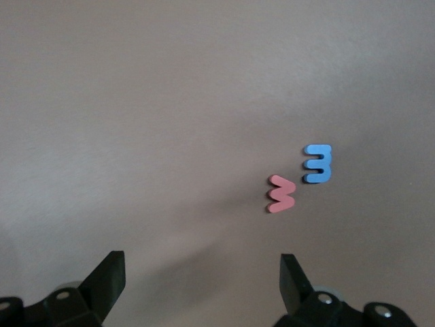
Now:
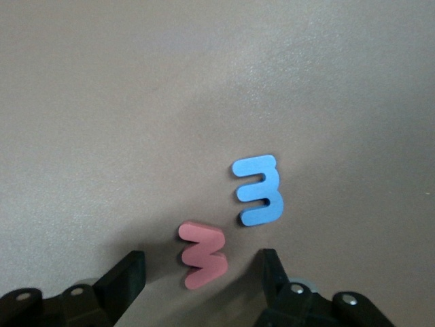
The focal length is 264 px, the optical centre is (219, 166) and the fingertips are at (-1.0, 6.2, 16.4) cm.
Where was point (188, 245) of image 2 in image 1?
[274, 187]
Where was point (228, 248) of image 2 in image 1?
[294, 193]
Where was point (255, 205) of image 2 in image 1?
[314, 171]
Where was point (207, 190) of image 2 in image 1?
[288, 159]
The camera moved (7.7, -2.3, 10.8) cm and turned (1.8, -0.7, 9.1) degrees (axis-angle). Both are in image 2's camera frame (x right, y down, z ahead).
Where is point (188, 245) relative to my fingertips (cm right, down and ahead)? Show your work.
Match in image 1: (274, 187)
Lens distortion: small
With the camera's turn undone = (274, 187) rotated by (-1.8, 0.7, -9.1) degrees = (281, 186)
Shift in x = 281 - 188 = 93 px
Pixels from centre = 281 - 219 = 62 px
Depth = (focal length * move right - pixels from centre * move ahead) / shift = (264 * 7.7 - 62 * 10.8) / 93 = (2032.8 - 669.6) / 93 = 1363.2 / 93 = 14.7 cm
Right of the camera = (x - centre x) * depth / focal length = (188 - 219) * 14.7 / 264 = -1.7 cm
Down from the camera = (y - centre y) * depth / focal length = (245 - 166) * 14.7 / 264 = 4.4 cm
From the fingertips = (right, down, depth) - fingertips = (-1.7, 4.4, 14.7) - (-1.0, 6.2, 16.4) = (-0.7, -1.8, -1.7) cm
Would the fingertips close on that exact spot? no
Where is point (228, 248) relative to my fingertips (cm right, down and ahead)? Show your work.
Match in image 1: (294, 193)
Lens distortion: small
With the camera's turn undone = (294, 193) rotated by (-1.8, 0.7, -9.1) degrees = (302, 189)
Shift in x = 302 - 228 = 74 px
Pixels from centre = 302 - 219 = 83 px
Depth = (focal length * move right - pixels from centre * move ahead) / shift = (264 * 7.7 - 83 * 10.8) / 74 = (2032.8 - 896.4) / 74 = 1136.4 / 74 = 15.4 cm
Right of the camera = (x - centre x) * depth / focal length = (228 - 219) * 15.4 / 264 = 0.5 cm
Down from the camera = (y - centre y) * depth / focal length = (248 - 166) * 15.4 / 264 = 4.8 cm
From the fingertips = (right, down, depth) - fingertips = (0.5, 4.8, 15.4) - (-1.0, 6.2, 16.4) = (1.5, -1.4, -1.0) cm
Would the fingertips close on that exact spot? maybe
